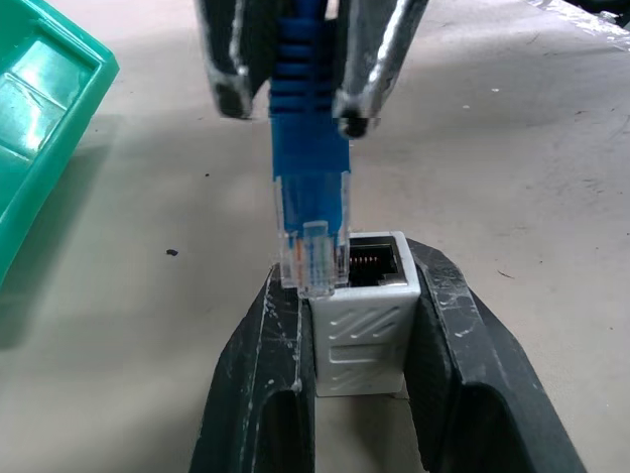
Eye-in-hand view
The point at <63, 122> or the white coupler at pixel <364, 313>, which one's closer? white coupler at pixel <364, 313>
camera to the point at <50, 345> longer than camera to the point at <57, 235>? Yes or no? no
i need the depth for the point at <96, 223>
In centimetres, please. Digits only. 14.1
Tell me how far into the scene the point at <607, 142> sits, measured from the camera. In centimetres, please. Digits only. 14.9
Quick check: how far is the white coupler at pixel <364, 313> from the point at <541, 24>, in centimetres? Digits only. 25.1
What's the depth of the point at <541, 24> in this frame, in centimetres? Digits only. 23.6
Where along the depth axis is the point at <333, 236>, counting from the camera, in centimetres? Digits only. 6.5
